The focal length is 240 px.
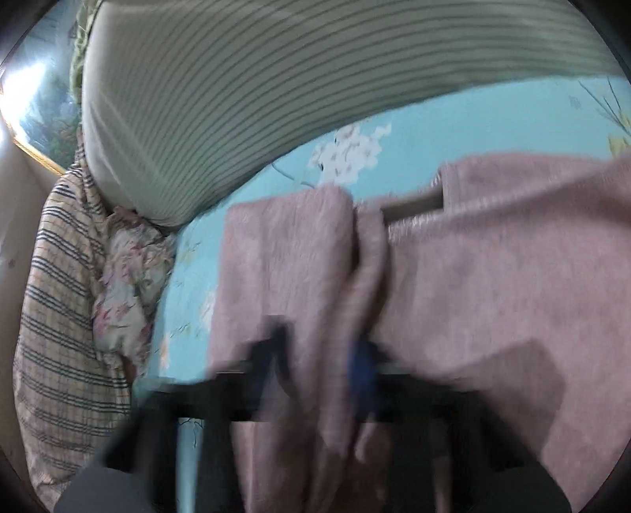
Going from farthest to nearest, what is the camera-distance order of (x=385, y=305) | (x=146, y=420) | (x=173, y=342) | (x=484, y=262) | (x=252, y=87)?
1. (x=173, y=342)
2. (x=252, y=87)
3. (x=385, y=305)
4. (x=484, y=262)
5. (x=146, y=420)

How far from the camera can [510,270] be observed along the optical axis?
93mm

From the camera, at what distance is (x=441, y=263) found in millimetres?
119

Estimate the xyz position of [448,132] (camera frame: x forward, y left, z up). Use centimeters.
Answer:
(12.7, -8.8, 8.5)

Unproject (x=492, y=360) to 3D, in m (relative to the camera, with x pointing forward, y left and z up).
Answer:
(0.086, -0.084, -0.047)

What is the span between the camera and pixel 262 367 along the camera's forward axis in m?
0.088

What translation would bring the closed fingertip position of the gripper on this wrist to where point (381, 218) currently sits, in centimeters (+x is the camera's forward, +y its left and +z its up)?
(1.0, -3.8, 6.2)

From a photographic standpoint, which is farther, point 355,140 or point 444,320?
point 355,140

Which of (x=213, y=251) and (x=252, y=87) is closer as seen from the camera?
(x=252, y=87)

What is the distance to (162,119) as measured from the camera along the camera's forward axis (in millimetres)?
203

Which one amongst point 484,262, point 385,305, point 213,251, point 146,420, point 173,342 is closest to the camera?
point 146,420

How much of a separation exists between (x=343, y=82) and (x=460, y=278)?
165mm

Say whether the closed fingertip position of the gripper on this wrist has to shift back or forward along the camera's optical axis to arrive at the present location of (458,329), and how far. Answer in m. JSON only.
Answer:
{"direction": "back", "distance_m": 0.027}

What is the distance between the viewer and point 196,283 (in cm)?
32.9

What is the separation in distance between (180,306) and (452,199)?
15.88 inches

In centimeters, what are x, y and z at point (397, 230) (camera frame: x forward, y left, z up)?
(13.6, -4.9, 1.8)

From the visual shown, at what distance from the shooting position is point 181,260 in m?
0.413

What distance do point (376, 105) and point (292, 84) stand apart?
7.1 cm

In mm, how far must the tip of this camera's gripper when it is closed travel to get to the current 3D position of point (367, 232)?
62

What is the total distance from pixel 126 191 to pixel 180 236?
0.161m

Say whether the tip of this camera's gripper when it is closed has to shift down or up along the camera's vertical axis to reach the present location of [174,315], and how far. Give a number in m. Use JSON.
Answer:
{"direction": "down", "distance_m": 0.061}

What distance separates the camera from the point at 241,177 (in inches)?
11.51

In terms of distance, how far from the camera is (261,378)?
82mm

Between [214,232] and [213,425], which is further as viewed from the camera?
[214,232]

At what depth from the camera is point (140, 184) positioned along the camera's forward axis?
1.115 feet

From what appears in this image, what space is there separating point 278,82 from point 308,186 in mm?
97

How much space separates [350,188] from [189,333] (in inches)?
11.56
